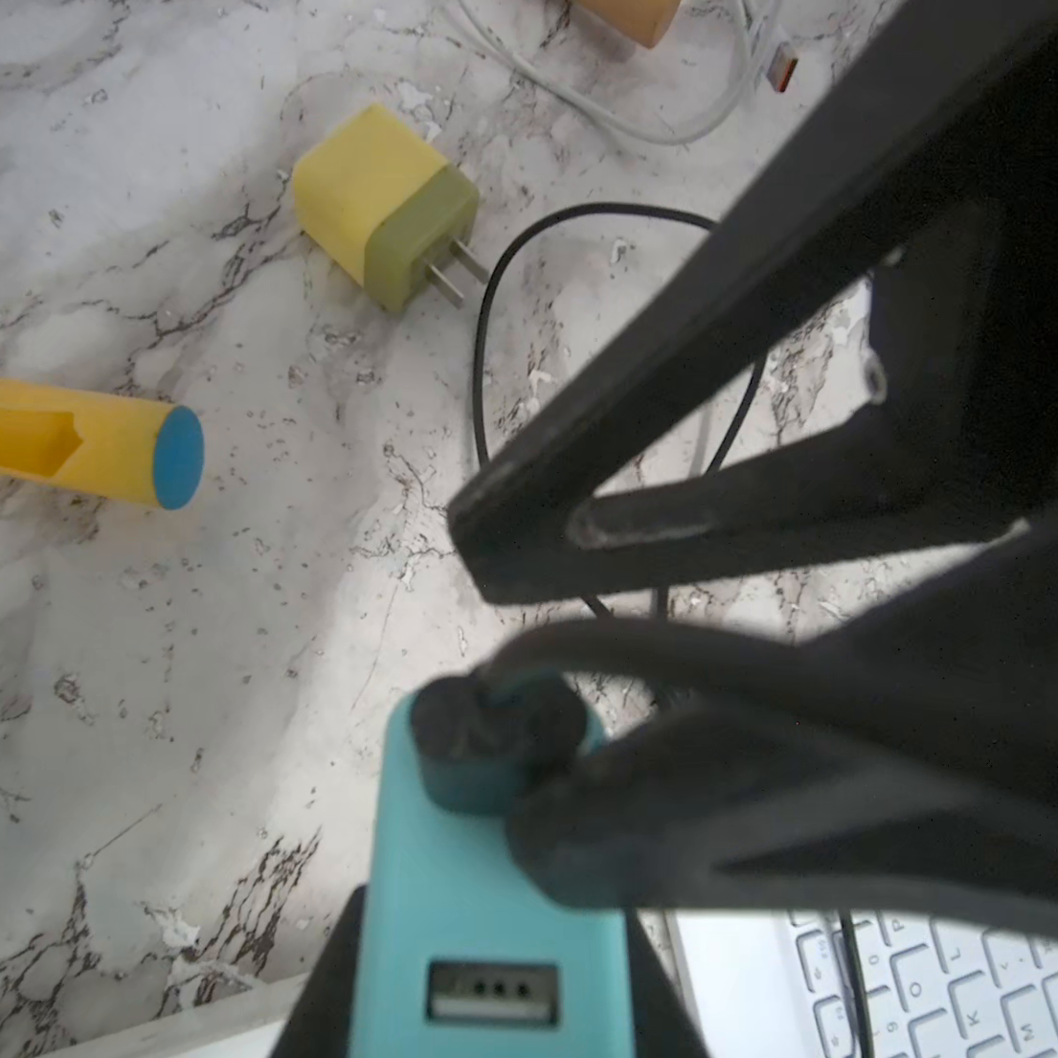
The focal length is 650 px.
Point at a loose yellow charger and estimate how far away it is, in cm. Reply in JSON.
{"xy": [385, 208], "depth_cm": 19.5}
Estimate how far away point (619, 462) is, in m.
0.068
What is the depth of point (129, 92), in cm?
21.7
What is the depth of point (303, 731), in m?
0.181
